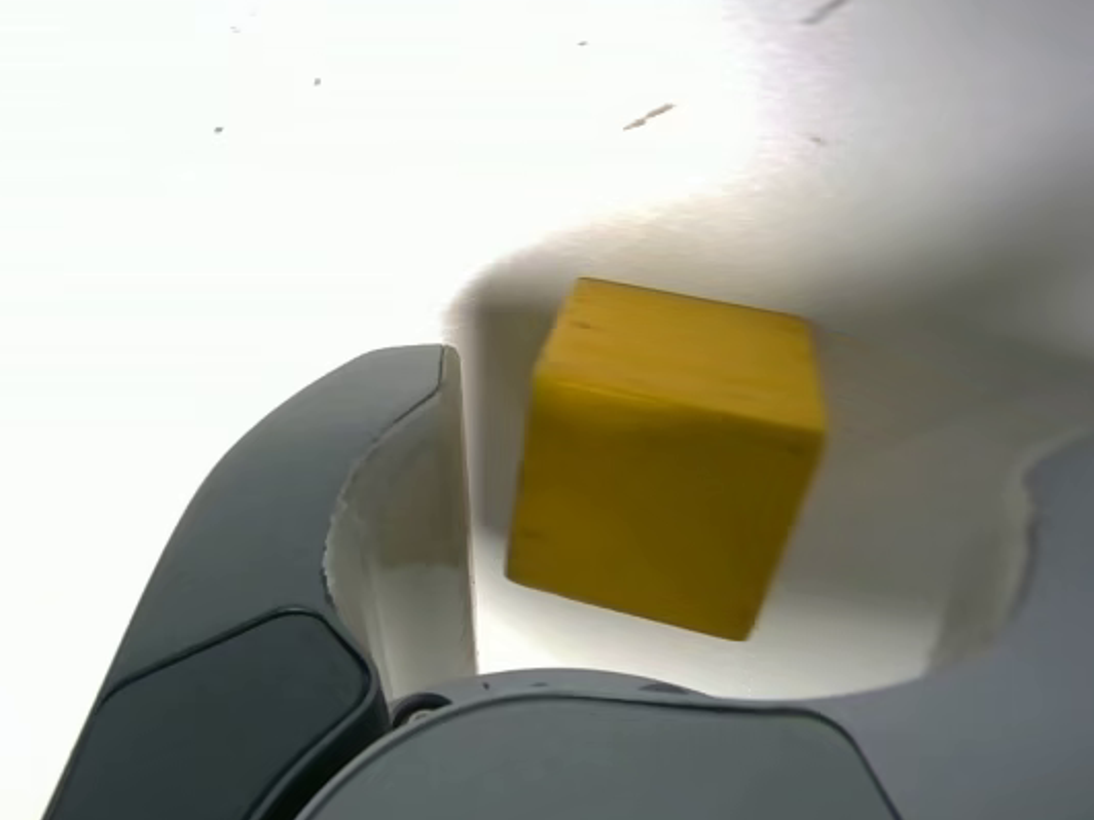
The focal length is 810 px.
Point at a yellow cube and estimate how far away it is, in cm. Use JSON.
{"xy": [675, 418], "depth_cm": 10.9}
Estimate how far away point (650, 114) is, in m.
0.12
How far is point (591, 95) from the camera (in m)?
0.13
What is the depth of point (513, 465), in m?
0.17
